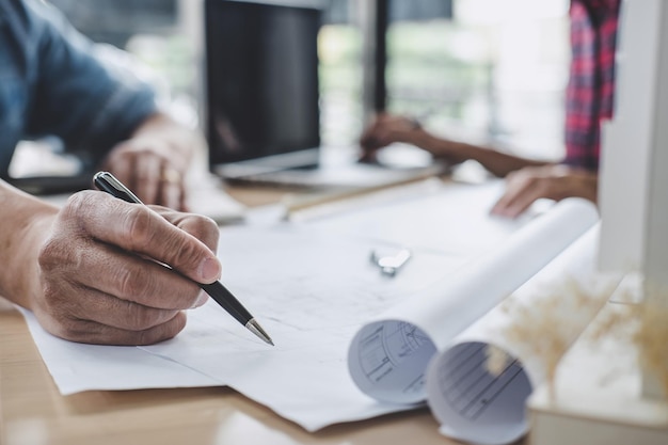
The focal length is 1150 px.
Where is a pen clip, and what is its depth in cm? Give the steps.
Pixel: (114, 187)
Endpoints: (95, 175), (142, 203)
Size in pixels = √((142 - 95)² + (203 - 175)²) = 55 px
Physical size ≈ 3.1 cm
Distance from the camera = focal length · physical size / size in pixels = 1150 · 3.1 / 55 = 64.8 cm
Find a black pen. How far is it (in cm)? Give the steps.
Pixel: (212, 287)
Endpoints: (99, 172), (272, 345)
Size in pixels = √((272 - 99)² + (345 - 172)²) = 245 px
Physical size ≈ 13.4 cm
Distance from the camera = focal length · physical size / size in pixels = 1150 · 13.4 / 245 = 62.9 cm
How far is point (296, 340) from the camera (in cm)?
64.1
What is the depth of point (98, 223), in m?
0.607
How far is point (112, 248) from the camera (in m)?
0.612
